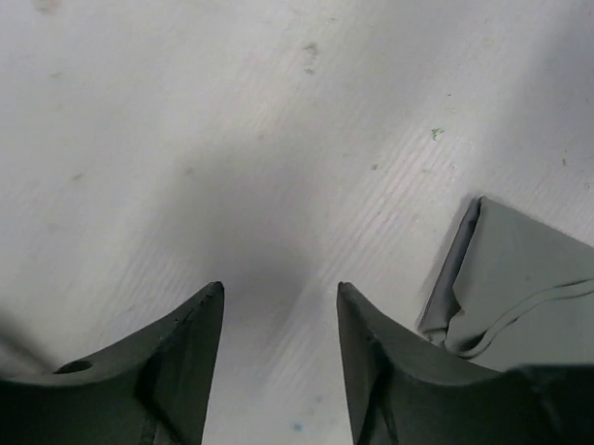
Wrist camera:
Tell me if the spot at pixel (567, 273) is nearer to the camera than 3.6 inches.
no
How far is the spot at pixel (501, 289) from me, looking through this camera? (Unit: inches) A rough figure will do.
7 inches
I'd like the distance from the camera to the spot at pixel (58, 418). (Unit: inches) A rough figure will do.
2 inches
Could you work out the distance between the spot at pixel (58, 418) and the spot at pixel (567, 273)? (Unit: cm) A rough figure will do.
22 centimetres
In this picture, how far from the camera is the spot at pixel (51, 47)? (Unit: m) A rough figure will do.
0.15 metres
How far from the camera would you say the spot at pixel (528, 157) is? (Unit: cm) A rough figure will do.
18 centimetres
